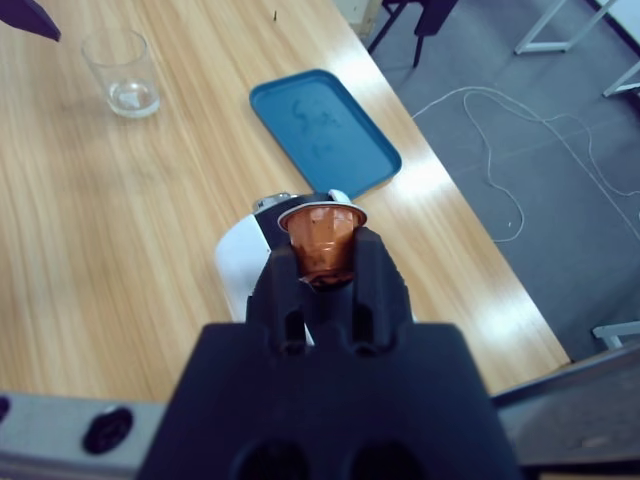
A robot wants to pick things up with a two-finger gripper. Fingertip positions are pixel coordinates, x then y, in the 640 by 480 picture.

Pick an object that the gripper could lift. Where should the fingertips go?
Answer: [[80, 67], [156, 57]]

